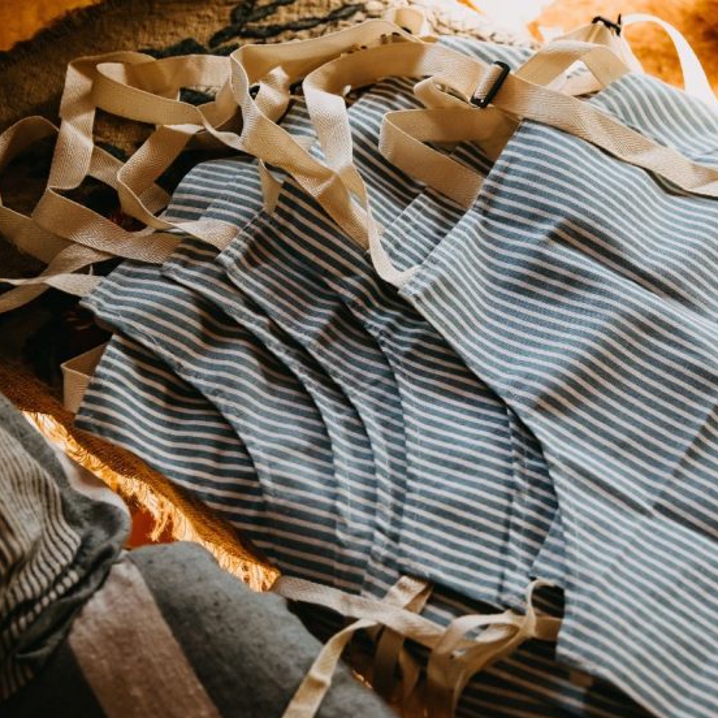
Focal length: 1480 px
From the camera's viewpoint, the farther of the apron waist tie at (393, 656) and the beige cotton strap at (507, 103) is the beige cotton strap.
